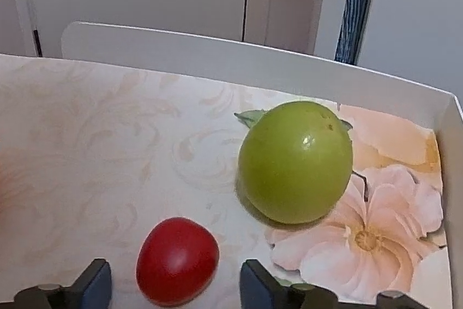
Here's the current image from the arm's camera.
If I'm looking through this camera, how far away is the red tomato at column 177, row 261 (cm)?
14.8 cm.
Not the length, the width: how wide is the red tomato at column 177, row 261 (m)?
0.030 m.
